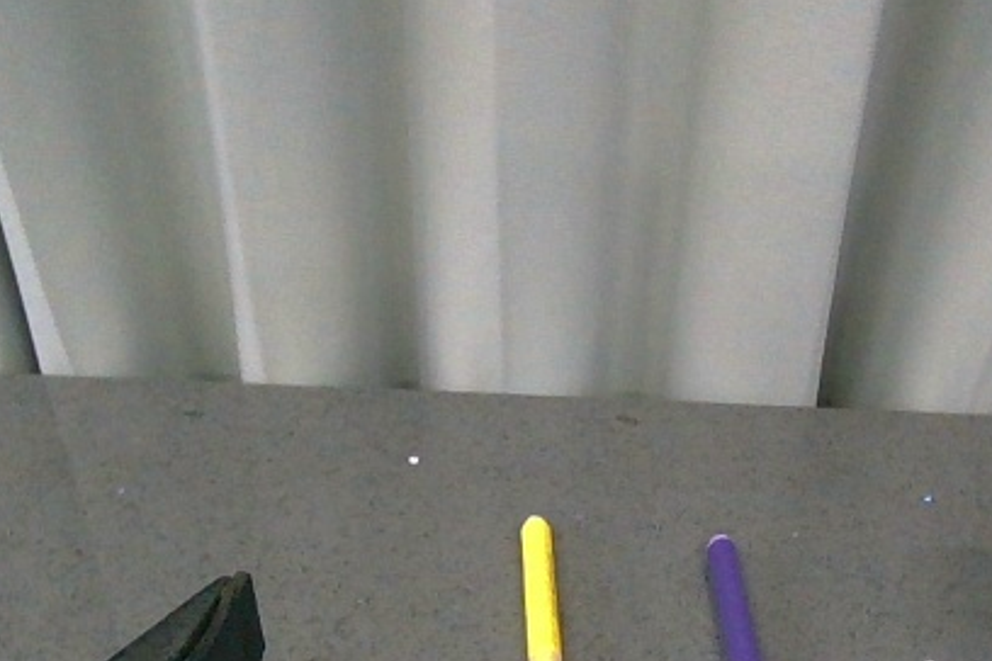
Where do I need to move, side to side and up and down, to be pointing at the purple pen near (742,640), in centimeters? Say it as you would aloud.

Right by eight centimetres and down by twenty-five centimetres

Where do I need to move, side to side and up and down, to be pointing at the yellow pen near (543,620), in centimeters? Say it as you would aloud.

Left by one centimetre and down by twenty-five centimetres

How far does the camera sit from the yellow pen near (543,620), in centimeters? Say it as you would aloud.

Forty-seven centimetres

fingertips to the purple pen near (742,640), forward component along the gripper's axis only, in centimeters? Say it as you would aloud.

Twenty-six centimetres

